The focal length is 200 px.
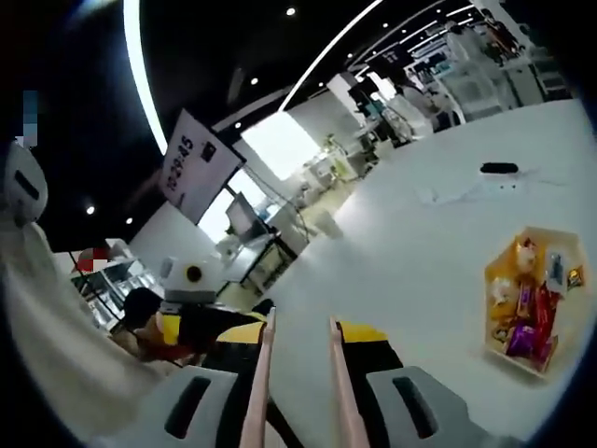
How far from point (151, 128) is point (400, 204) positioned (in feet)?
8.473

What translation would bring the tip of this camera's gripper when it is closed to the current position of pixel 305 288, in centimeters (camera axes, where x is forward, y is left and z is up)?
(43.6, -0.1, -11.2)

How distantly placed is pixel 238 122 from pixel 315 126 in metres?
2.276

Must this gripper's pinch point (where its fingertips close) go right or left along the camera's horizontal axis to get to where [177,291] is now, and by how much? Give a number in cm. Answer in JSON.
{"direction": "left", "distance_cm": 18.1}

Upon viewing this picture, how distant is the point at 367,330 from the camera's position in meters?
0.090

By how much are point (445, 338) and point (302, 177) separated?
16.773 ft

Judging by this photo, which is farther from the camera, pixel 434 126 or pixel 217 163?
pixel 434 126

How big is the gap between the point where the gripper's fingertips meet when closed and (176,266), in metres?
0.211

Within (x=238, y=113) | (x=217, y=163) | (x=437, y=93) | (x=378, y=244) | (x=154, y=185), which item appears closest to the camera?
(x=378, y=244)

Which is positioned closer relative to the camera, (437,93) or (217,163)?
(217,163)

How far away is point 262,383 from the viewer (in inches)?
2.13

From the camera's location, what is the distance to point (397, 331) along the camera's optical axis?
0.262 meters

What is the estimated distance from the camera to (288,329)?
46.3 centimetres

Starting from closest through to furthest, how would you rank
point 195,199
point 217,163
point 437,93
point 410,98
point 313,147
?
1. point 217,163
2. point 195,199
3. point 410,98
4. point 437,93
5. point 313,147

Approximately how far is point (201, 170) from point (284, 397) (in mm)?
833

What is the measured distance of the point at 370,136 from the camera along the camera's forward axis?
11.610 ft

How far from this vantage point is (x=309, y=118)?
5.149 meters

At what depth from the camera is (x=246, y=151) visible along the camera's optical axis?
15.029 feet

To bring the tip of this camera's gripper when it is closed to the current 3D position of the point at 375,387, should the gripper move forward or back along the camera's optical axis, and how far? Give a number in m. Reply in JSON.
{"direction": "back", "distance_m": 0.078}

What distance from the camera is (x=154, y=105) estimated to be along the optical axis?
134.6 centimetres

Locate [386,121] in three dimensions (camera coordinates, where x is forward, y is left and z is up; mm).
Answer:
(3223, -1679, 2164)

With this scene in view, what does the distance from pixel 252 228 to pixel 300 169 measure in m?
4.436

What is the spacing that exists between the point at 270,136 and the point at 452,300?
537.4cm

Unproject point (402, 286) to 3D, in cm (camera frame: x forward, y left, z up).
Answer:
(32.9, -18.9, -10.2)

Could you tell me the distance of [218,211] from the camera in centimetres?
414.1

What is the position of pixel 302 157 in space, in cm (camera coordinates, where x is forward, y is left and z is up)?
(508.8, -3.6, 200.0)

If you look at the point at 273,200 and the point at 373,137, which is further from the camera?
the point at 273,200
